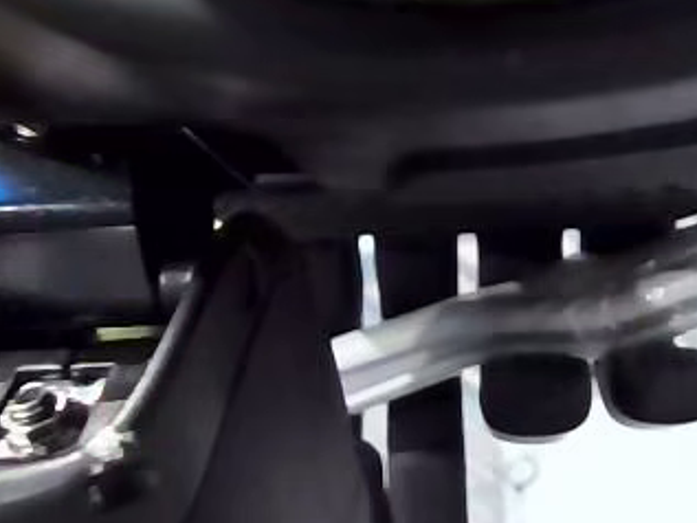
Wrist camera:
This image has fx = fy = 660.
which one is more distant the surface at 73,207 or the surface at 344,258
Answer: the surface at 344,258
Is the surface at 645,392 less than 50 millimeters from the camera? Reply YES or NO.
Answer: NO
Let me know the depth of the surface at 300,242. No need to be exact.
Answer: 80 millimeters
